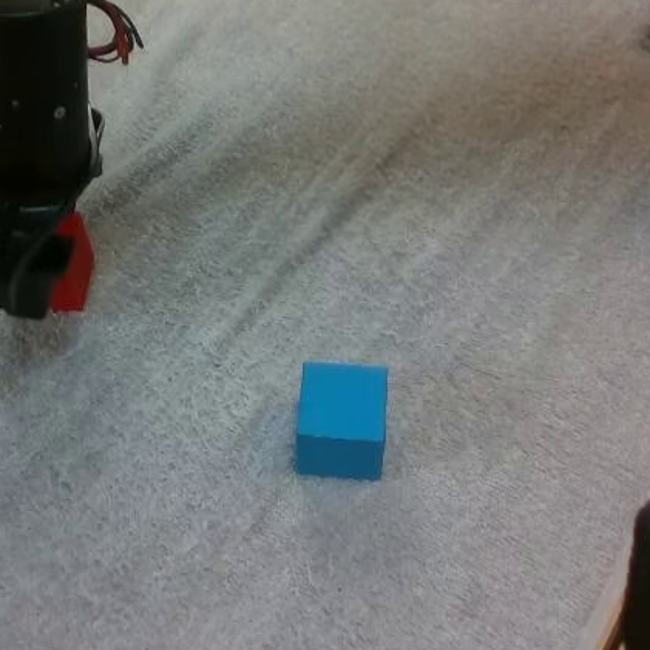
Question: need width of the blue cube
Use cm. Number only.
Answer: 3.9

